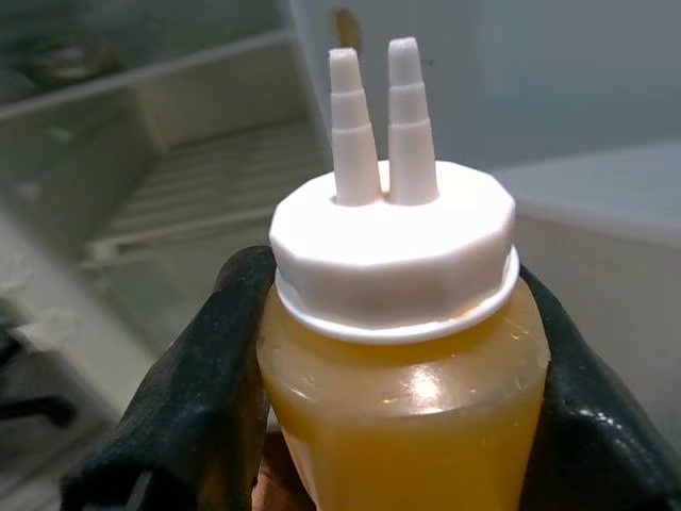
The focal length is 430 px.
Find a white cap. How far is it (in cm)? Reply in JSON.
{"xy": [396, 252], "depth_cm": 5.4}
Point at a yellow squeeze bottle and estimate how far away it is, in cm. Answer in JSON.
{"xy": [402, 350], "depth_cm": 5.7}
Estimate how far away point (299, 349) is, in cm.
6.2
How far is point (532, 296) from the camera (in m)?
0.067
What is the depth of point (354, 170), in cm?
6.2
